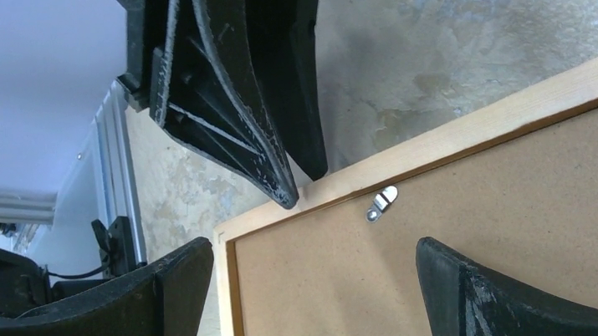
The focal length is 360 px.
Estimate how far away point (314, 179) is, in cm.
20.7
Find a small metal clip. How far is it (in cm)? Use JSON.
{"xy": [381, 203], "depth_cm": 18.9}
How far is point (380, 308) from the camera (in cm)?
18.7
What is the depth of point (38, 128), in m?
0.499
